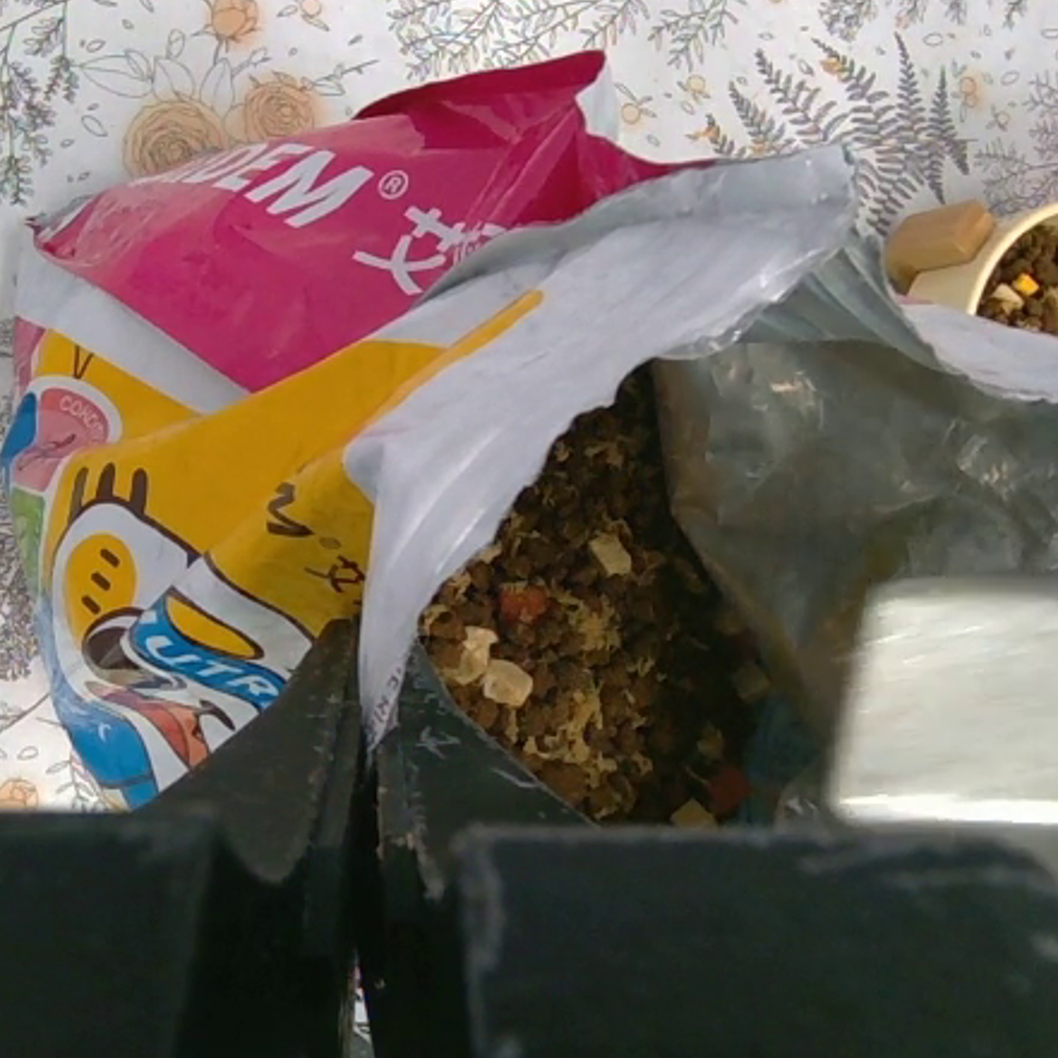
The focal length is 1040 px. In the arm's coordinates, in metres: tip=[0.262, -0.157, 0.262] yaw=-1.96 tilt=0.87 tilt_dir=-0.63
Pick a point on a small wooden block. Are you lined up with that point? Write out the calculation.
Small wooden block: pixel (941, 236)
Spot straight below the gripper: (199, 536)
Offset right in the image ≈ 0.298 m
Offset up in the image ≈ 0.121 m
Image right, in the arm's axes = (cos(yaw), sin(yaw)) = (cos(-1.96), sin(-1.96)) = (-0.379, -0.925)
Image up, in the arm's axes = (-sin(yaw), cos(yaw)) = (0.925, -0.379)
Move = offset right × image right + offset up × image up = 0.298 × (-0.379, -0.925) + 0.121 × (0.925, -0.379) = (-0.001, -0.322) m
New position = tip + move = (0.262, -0.157) + (-0.001, -0.322) = (0.261, -0.479) m
Length of the move = √((-0.001)² + (-0.322)²) = 0.322 m
Lined up (within 0.02 m)? 0.322 ≥ 0.02, so no
